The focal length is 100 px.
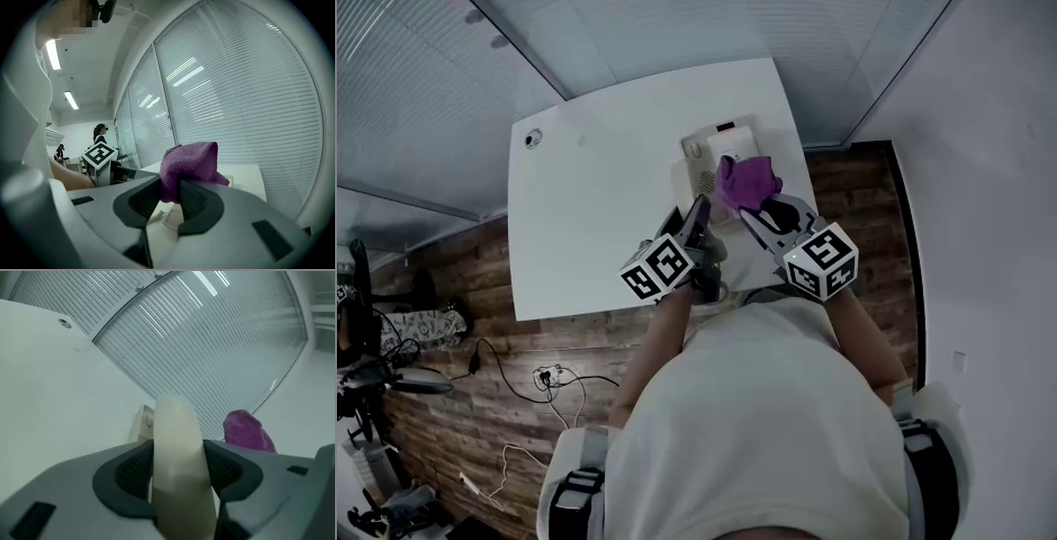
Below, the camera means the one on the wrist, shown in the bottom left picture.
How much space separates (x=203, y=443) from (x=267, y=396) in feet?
3.278

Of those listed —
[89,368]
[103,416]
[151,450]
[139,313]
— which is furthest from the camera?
[139,313]

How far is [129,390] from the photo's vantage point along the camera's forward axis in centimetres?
41.1

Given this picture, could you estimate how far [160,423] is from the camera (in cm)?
10.5

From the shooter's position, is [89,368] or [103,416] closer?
[103,416]

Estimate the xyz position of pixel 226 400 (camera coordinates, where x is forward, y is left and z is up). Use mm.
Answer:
(634, -394, 24)

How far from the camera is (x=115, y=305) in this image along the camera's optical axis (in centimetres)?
31.0

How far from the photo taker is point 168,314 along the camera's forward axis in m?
0.375

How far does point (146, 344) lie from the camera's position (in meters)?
0.439

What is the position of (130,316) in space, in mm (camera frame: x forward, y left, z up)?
(365, 183, 403)

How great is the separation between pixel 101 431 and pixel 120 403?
0.130m

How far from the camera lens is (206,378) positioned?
54.7cm

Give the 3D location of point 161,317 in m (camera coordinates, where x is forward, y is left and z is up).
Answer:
(0.380, 0.037, 0.404)

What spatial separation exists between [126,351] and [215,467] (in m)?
0.539

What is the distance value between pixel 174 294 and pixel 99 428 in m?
0.597

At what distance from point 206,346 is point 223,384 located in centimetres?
25.7

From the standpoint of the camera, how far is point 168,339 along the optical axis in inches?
17.14

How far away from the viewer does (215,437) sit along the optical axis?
0.794 meters

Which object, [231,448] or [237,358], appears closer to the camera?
[231,448]

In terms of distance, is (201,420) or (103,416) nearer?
(103,416)

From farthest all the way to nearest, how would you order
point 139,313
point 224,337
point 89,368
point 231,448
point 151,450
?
point 224,337, point 139,313, point 89,368, point 151,450, point 231,448

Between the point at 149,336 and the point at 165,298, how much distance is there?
20.7 cm

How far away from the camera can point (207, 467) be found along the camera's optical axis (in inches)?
3.18
